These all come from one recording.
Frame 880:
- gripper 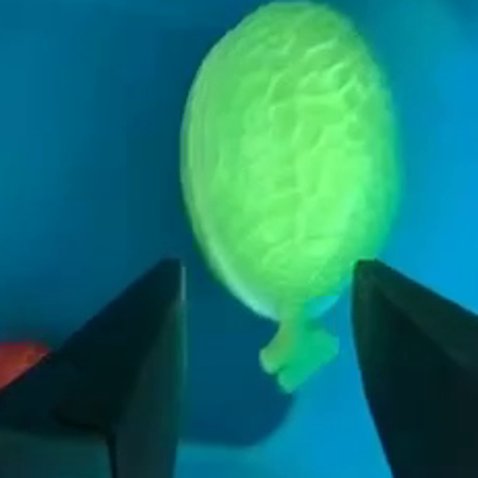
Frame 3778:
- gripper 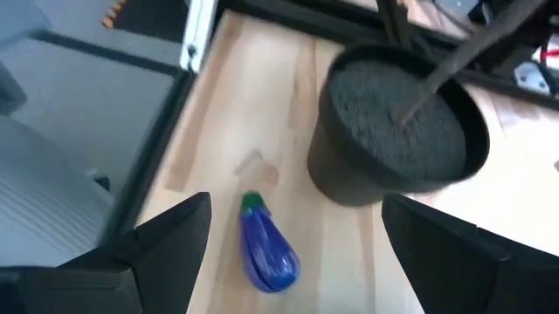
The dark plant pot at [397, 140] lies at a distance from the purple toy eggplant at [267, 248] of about 11.2 cm.
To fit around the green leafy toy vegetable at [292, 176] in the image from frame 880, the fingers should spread 4.6 cm.
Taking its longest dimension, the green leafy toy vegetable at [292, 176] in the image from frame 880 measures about 8.6 cm.
